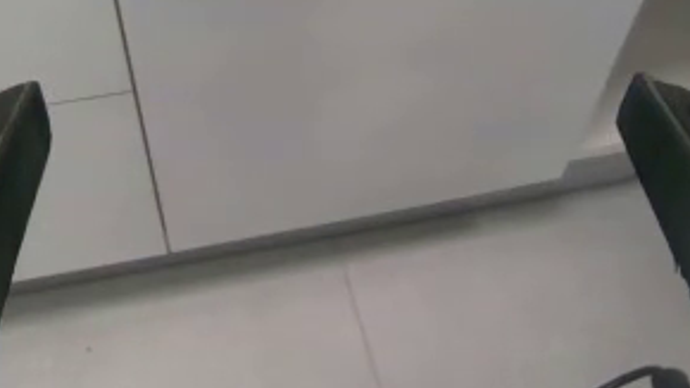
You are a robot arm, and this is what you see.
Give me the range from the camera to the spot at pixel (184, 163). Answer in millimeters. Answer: ~590 mm
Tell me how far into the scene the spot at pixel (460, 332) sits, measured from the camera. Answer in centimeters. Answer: ~80 cm
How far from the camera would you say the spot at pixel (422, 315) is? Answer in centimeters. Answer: ~80 cm
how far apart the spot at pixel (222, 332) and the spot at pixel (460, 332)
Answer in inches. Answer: ~9 in
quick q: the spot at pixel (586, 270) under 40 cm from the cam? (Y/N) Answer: N
